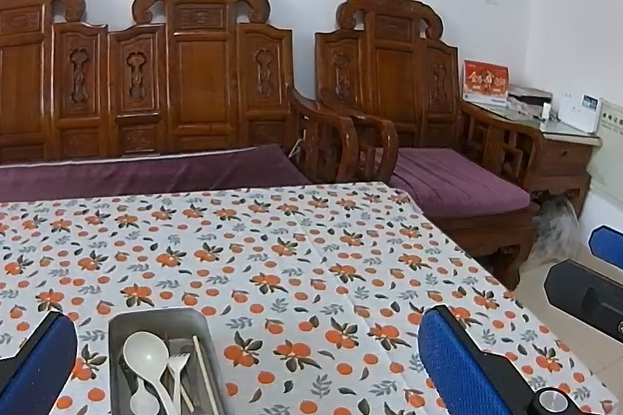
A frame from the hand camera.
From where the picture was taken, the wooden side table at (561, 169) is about 58.6 inches away.
